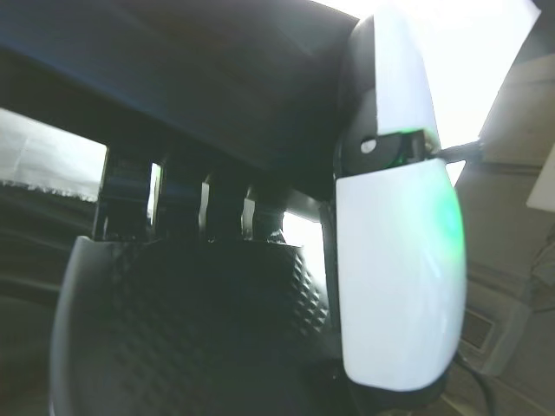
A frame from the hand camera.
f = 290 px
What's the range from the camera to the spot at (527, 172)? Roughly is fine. 1.3 meters
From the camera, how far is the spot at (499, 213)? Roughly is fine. 1.3 meters
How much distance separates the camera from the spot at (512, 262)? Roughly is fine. 1.3 meters
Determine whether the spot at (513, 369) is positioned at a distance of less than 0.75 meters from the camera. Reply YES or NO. NO
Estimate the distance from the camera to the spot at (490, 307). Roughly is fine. 1.3 meters
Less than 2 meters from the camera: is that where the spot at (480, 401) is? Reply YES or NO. YES
